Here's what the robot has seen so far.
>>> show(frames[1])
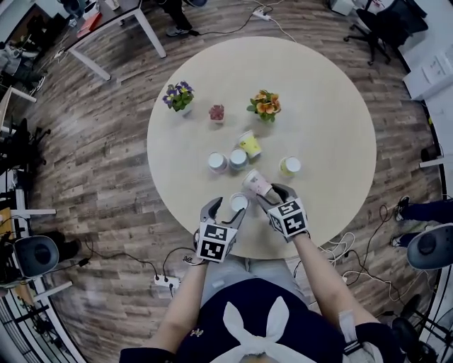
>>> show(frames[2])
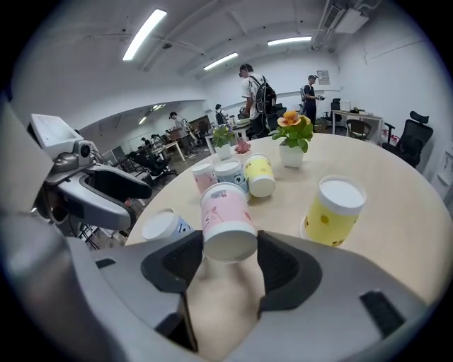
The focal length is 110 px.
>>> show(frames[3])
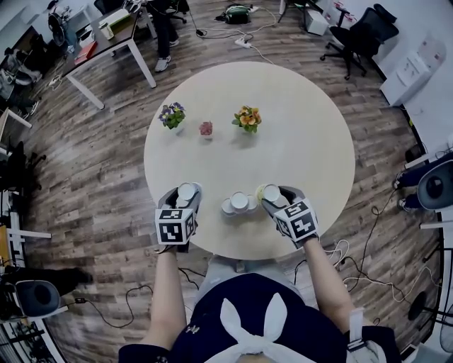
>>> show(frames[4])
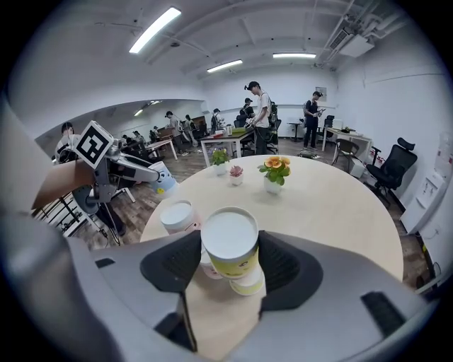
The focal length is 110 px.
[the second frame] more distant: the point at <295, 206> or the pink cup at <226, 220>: the point at <295, 206>
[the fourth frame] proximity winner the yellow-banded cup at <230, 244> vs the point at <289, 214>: the yellow-banded cup at <230, 244>
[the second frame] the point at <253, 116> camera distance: 57.3 inches
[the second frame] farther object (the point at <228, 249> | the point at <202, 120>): the point at <202, 120>
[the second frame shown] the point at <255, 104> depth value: 51.1 inches
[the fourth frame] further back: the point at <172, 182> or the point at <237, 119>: the point at <237, 119>
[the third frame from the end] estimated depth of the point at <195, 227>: 8.0 inches
